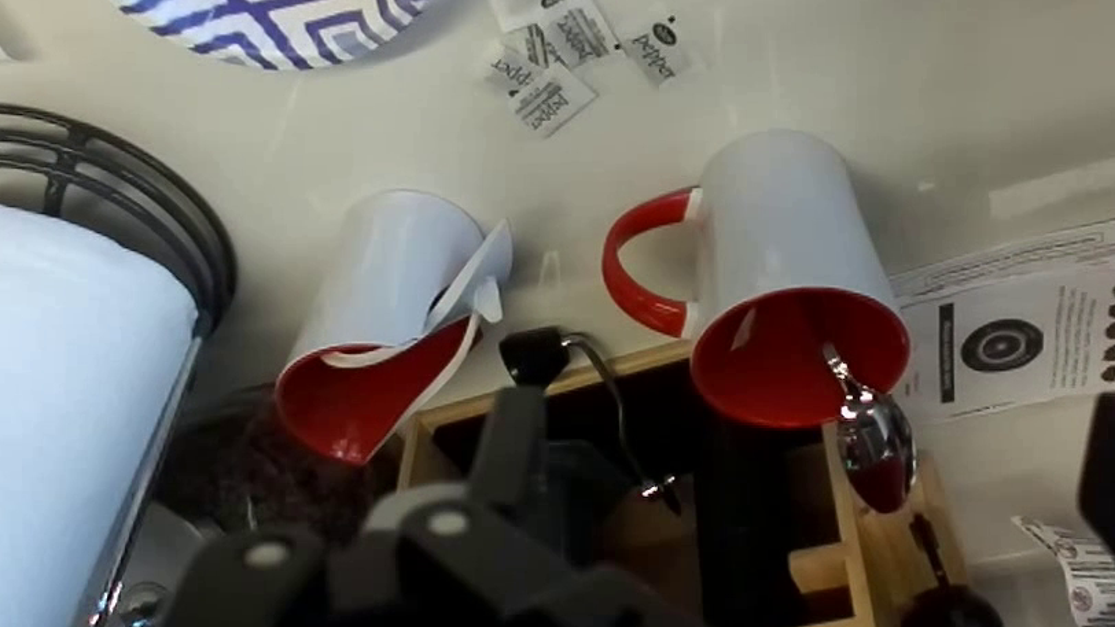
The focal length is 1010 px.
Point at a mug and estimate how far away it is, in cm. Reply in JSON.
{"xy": [771, 231], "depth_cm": 41.2}
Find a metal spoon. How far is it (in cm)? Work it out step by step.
Position in the image: (874, 432)
Edge pixels: (836, 431), (906, 419)
Size in pixels = √((906 − 836)² + (431 − 419)²) = 71 px
Actual size ≈ 3.0 cm
Distance = focal length × actual size / size in pixels = 1010 × 3.0 / 71 = 42.7 cm
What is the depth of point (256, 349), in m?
0.573
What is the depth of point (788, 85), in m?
0.446
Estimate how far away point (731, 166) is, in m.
0.456
